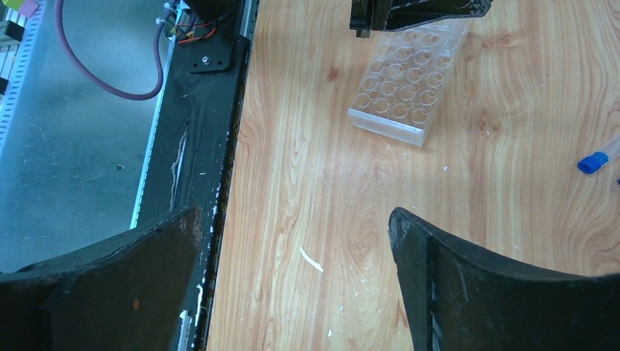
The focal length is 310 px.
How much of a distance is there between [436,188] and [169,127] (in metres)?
0.343

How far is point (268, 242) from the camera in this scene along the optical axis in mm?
345

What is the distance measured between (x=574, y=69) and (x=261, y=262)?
35.4 cm

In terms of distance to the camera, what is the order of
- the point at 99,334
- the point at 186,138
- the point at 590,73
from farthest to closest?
the point at 186,138 > the point at 590,73 > the point at 99,334

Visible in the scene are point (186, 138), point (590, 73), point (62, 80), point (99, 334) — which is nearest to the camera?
point (99, 334)

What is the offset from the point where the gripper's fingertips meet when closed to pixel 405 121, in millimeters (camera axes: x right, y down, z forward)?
(98, -66, 143)

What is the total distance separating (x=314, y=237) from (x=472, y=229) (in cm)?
15.0

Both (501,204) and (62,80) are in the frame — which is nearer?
(501,204)

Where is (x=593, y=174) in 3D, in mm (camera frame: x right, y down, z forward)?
(239, 1, 259)

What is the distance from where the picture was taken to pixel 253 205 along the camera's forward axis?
0.361m

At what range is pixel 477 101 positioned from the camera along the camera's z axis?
303 millimetres

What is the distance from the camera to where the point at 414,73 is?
299 mm

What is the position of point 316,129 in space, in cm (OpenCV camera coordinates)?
(1.1, -4.9, 35.4)

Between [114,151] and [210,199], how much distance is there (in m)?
0.189

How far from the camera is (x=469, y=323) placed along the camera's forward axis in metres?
0.075

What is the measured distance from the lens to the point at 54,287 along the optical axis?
63mm

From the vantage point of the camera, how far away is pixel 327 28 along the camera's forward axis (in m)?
0.379

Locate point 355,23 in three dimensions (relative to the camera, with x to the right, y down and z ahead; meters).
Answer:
(0.035, -0.108, 0.225)

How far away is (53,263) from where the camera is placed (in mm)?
79

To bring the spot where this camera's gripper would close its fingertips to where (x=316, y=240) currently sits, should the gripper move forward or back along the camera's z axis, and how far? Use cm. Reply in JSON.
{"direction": "forward", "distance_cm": 17.8}

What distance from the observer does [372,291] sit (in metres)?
0.298

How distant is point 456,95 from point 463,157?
64mm

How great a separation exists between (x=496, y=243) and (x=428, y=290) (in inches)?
8.47

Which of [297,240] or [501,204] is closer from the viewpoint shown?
[501,204]

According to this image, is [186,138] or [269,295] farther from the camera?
[186,138]

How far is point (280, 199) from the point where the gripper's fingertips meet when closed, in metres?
0.204

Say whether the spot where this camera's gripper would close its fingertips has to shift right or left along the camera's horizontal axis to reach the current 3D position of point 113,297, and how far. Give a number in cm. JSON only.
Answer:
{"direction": "left", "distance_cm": 4.5}
